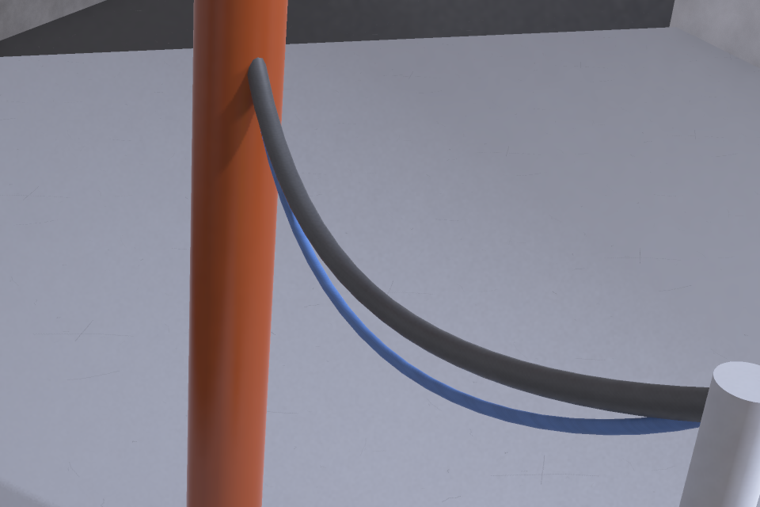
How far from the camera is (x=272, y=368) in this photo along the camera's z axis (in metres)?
0.636

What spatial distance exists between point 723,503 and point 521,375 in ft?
0.198

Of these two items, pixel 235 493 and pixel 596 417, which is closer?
pixel 235 493

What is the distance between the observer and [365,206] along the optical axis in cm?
83.1

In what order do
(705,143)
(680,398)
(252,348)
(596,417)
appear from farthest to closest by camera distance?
1. (705,143)
2. (596,417)
3. (252,348)
4. (680,398)

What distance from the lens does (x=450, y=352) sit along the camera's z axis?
0.904ft

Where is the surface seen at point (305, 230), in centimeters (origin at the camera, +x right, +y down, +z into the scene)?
(-2.1, -0.6, 33.6)

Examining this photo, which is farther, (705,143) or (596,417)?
(705,143)

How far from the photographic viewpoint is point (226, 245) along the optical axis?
38.0 centimetres

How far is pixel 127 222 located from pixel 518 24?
3050 mm

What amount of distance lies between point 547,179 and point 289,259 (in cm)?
24.8

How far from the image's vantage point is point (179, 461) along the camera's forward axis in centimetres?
55.8

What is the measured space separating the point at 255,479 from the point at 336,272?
0.451 ft

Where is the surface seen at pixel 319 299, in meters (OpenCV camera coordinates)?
(-0.036, 0.028, 0.707)

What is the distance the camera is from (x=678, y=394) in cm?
21.0

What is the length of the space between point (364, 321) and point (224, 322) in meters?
0.300

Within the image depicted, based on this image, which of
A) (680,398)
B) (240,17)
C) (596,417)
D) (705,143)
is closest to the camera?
(680,398)

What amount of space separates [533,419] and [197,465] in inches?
7.95

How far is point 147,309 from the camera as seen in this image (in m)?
0.680

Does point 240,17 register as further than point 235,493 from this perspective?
No

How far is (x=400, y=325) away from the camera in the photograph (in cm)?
29.5

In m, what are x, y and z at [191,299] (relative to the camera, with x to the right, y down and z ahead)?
(-0.064, 0.016, 0.398)

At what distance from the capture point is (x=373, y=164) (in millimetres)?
900
